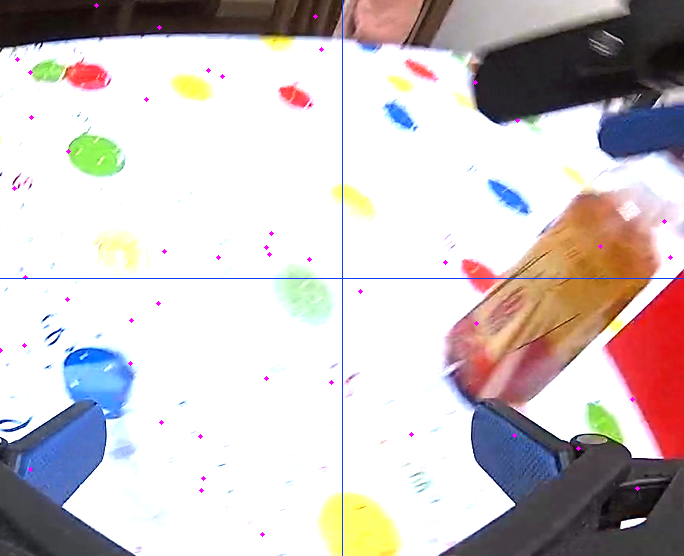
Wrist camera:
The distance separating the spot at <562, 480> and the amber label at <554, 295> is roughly 21 cm.
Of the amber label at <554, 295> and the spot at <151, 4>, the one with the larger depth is the spot at <151, 4>.
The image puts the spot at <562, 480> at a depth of 8 cm.
